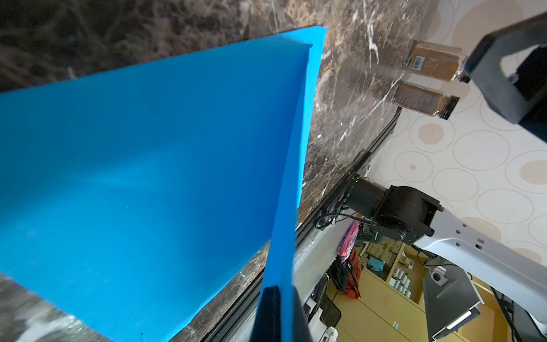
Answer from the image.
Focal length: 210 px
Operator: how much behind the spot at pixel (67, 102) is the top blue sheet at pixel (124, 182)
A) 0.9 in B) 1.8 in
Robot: A
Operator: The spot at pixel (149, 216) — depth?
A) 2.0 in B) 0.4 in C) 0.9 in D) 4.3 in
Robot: D
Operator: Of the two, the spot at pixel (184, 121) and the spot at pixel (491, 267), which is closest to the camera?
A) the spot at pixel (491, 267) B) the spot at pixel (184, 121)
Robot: B
